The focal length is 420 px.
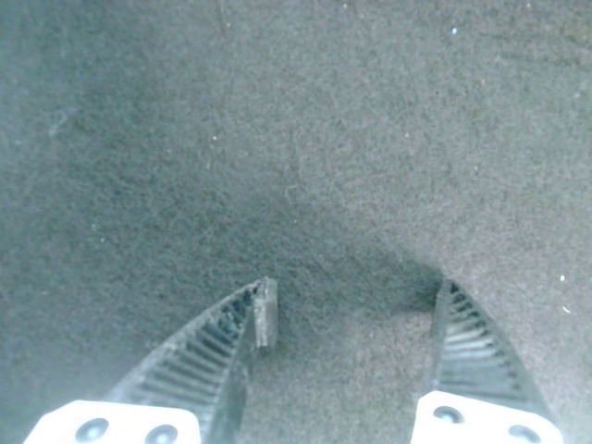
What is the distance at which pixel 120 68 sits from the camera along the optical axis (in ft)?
0.422

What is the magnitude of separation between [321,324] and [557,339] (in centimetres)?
7.8

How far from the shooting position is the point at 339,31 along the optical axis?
0.132m

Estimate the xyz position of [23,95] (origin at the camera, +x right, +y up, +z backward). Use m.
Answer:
(-0.088, 0.039, -0.129)

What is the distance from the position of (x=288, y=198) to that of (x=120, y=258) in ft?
0.183

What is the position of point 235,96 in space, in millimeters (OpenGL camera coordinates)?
(-22, 39, -129)

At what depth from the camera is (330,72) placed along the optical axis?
0.432 ft

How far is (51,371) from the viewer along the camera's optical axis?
13.3 cm

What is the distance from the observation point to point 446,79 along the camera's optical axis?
13.3 cm

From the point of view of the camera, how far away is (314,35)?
131 mm

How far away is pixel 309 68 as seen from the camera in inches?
5.06

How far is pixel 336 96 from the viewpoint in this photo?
129 millimetres

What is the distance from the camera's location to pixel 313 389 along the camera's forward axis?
0.432ft

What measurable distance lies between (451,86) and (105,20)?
0.358 ft

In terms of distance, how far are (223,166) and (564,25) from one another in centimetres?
11.7

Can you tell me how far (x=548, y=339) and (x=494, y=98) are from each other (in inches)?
3.16

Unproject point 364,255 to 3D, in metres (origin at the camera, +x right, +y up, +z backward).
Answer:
(0.018, -0.010, -0.131)

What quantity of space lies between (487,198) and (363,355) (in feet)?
0.211
